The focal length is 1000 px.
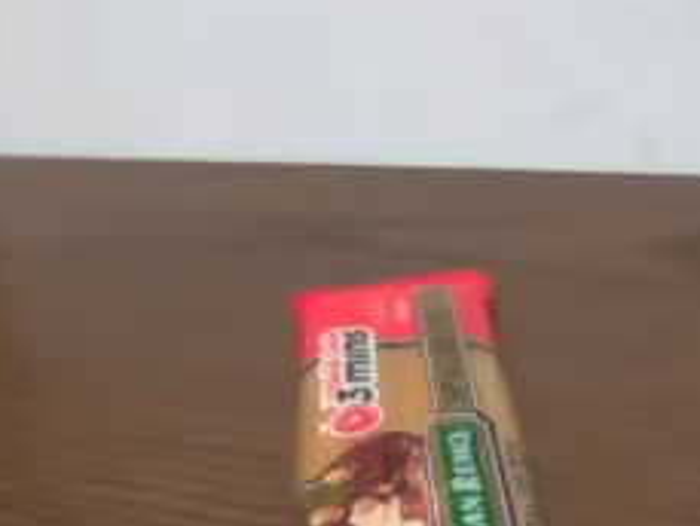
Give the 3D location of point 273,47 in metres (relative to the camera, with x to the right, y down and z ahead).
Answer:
(-0.047, -0.136, 0.652)

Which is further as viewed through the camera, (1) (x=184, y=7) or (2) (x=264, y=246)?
(1) (x=184, y=7)

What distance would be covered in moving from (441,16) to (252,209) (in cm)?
16.4

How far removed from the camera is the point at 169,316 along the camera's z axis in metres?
0.52

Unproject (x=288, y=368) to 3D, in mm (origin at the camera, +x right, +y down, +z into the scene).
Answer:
(-27, 49, 461)

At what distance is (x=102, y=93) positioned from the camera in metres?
0.71

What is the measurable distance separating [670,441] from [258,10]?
15.47 inches

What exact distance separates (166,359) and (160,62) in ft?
0.89

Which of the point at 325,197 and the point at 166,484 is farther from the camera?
the point at 325,197

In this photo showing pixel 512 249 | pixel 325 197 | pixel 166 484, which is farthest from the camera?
pixel 325 197

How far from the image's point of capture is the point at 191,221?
622 mm

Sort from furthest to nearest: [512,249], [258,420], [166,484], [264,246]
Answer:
[264,246] → [512,249] → [258,420] → [166,484]

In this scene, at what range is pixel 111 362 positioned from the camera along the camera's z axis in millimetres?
485

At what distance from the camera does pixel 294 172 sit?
0.67 m

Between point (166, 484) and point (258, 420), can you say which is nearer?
point (166, 484)

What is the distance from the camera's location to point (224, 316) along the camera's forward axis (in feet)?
1.68

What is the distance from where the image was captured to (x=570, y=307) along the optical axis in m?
0.48

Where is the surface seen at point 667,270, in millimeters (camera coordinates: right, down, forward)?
(163, 4, 499)

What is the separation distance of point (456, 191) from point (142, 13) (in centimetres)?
23.7

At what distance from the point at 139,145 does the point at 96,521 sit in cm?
38.6

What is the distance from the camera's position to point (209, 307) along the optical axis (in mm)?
524

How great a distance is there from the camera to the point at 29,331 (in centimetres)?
52.3

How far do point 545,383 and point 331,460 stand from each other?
0.12 m
